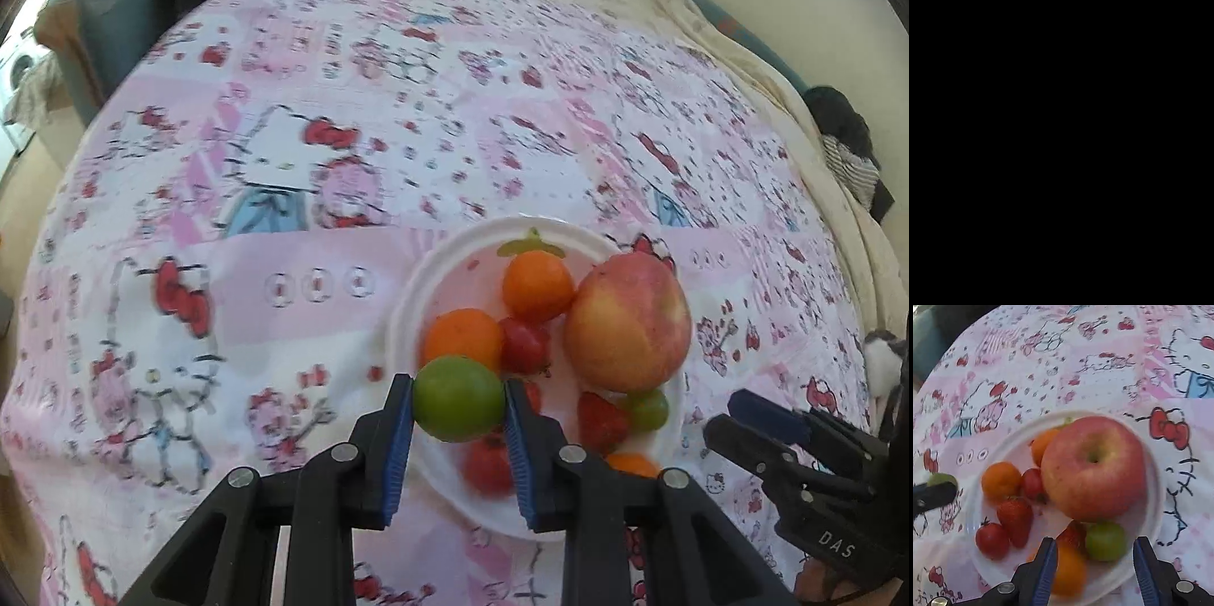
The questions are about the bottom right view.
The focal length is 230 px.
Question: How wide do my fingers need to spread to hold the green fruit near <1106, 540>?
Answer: 3.3 centimeters.

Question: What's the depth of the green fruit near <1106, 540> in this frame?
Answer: 16.9 centimeters.

